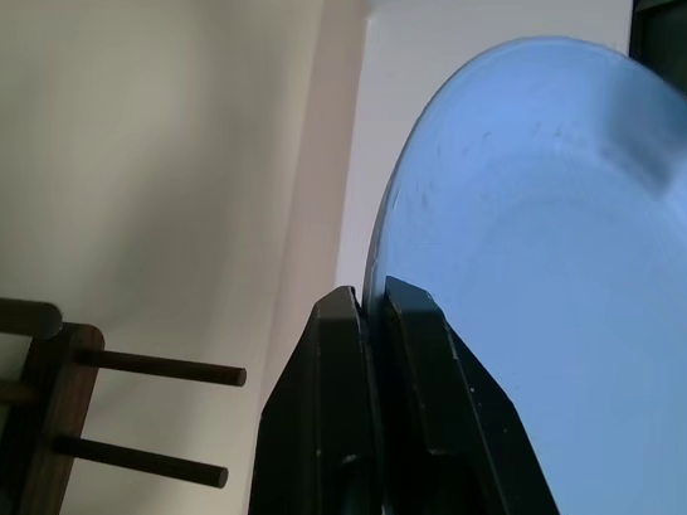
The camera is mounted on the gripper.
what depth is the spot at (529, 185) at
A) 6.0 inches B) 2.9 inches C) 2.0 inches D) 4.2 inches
A
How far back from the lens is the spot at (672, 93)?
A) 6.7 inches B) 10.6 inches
A
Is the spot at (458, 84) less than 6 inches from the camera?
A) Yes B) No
A
